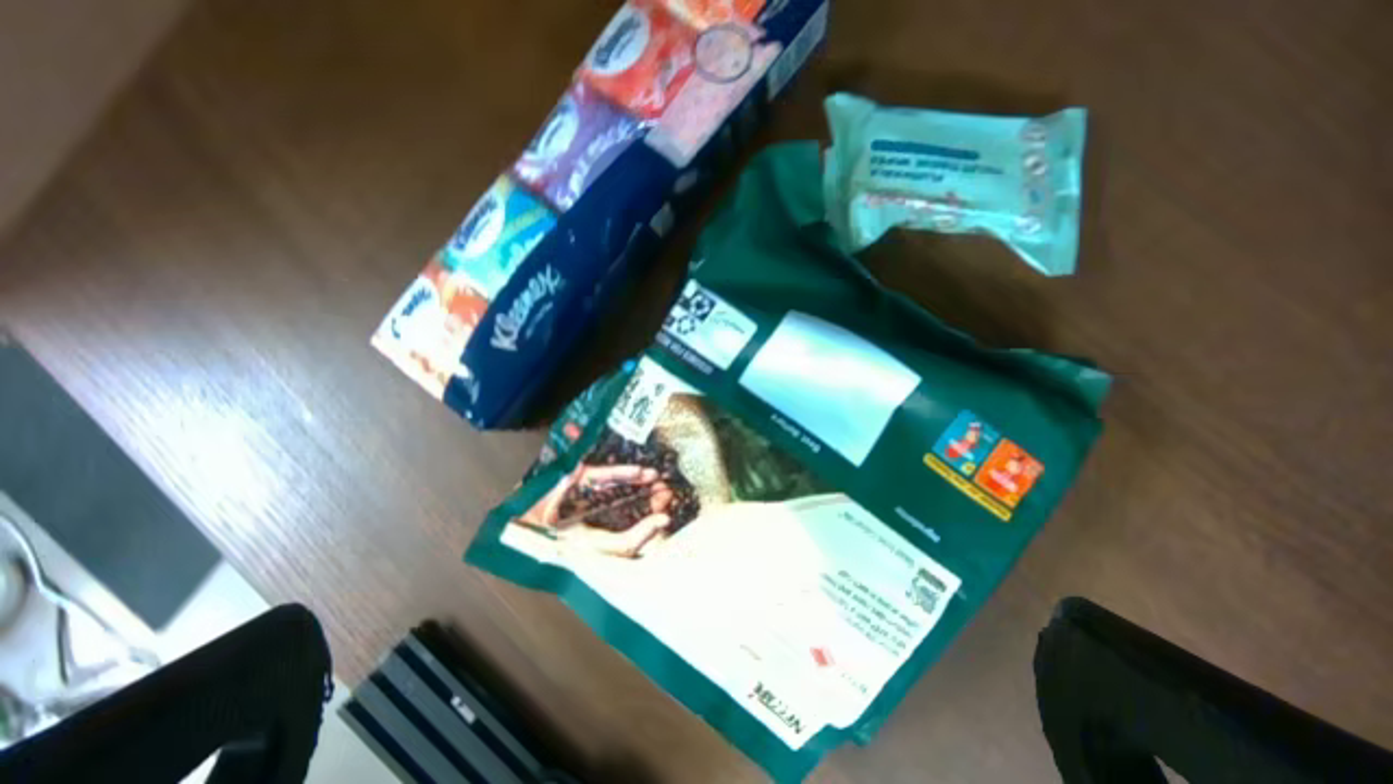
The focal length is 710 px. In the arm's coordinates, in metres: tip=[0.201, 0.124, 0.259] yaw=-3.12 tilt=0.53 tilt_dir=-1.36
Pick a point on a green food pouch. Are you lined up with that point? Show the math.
Green food pouch: at (775, 512)
Spot straight below the gripper: (747, 508)
Gap right in the picture: about 0.012 m
Gap up in the picture: about -0.001 m
Picture right, in the arm's axes = (cos(yaw), sin(yaw)) = (cos(-3.12), sin(-3.12)) = (-1.000, -0.022)
Picture up, in the arm's axes = (-sin(yaw), cos(yaw)) = (0.022, -1.000)
Move = gap right * picture right + gap up * picture up = 0.012 * (-1.000, -0.022) + (-0.001) * (0.022, -1.000) = (-0.012, 0.001) m
New position = tip + move = (0.201, 0.124) + (-0.012, 0.001) = (0.189, 0.125) m
Distance to move = sqrt((-0.012)^2 + 0.001^2) = 0.012 m
Lined up (within 0.02 m)? 0.012 < 0.02, so yes
